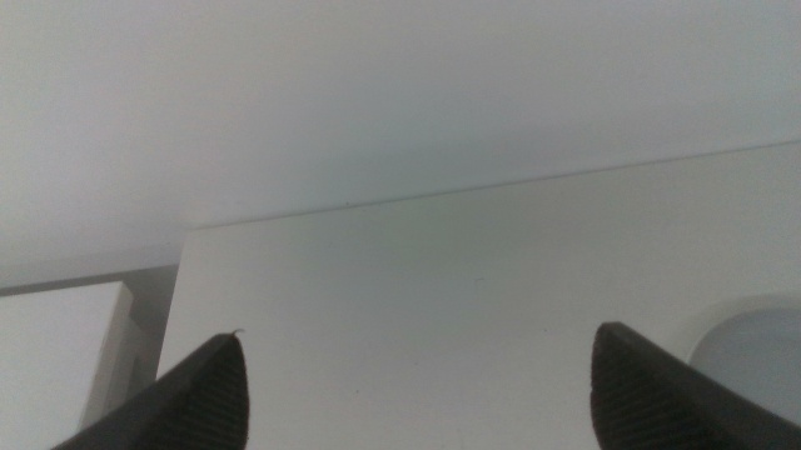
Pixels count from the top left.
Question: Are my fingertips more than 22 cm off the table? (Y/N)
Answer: Y

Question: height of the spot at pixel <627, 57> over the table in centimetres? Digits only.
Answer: 13.1

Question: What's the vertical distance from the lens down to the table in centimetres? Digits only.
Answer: 43.7

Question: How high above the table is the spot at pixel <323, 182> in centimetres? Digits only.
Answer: 3.5

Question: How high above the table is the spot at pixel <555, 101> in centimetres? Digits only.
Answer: 9.3

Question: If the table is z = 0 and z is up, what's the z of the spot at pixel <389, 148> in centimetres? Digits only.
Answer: 6.7

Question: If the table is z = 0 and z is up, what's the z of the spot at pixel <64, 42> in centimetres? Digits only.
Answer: 22.3

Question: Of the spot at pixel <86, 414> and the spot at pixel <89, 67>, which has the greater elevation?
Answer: spot at pixel <89, 67>

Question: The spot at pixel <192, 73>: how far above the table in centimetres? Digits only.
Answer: 17.9

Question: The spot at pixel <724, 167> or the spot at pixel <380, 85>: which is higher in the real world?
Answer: spot at pixel <380, 85>

